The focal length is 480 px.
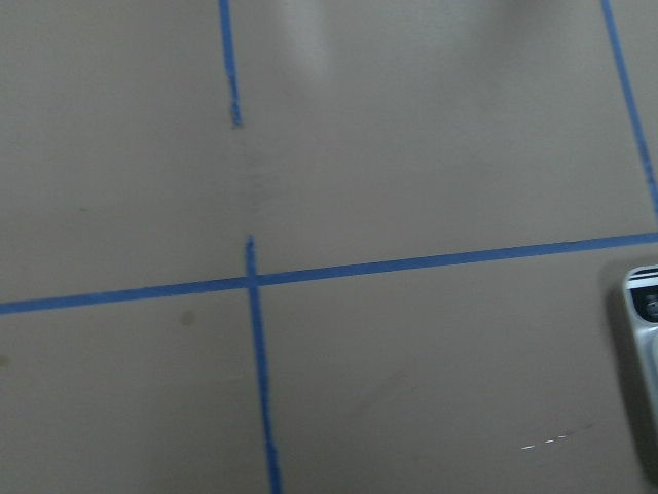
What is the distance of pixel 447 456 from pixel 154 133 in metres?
0.393

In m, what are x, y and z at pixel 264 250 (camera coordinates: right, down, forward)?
(-0.059, 0.001, 0.435)

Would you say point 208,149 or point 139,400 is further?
point 208,149

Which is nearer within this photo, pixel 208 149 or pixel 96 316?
pixel 96 316

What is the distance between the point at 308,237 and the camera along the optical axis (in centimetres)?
44.0

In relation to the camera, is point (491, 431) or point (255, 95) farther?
point (255, 95)

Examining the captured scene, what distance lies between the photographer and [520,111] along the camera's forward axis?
1.554 feet

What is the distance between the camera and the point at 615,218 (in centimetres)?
46.2

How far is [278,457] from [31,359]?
0.227 m

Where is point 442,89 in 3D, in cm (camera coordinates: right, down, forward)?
(11.2, -15.9, 47.2)

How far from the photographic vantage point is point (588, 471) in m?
0.420

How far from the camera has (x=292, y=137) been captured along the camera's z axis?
454 millimetres

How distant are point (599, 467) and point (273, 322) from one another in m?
0.316

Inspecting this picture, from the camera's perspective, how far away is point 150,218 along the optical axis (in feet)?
1.421

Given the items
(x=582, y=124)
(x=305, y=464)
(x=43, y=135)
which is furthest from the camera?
(x=582, y=124)

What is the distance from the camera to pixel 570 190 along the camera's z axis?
0.463 meters

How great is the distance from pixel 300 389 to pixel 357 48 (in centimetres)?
32.9

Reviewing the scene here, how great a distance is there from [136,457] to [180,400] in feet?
0.188

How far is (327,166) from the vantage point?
0.452 meters

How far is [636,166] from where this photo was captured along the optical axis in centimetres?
47.2

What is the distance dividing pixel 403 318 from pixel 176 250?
8.41 inches

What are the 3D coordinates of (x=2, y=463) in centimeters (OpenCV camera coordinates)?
(-27.1, 17.7, 39.3)

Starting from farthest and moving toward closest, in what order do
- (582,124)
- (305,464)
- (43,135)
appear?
(582,124)
(43,135)
(305,464)
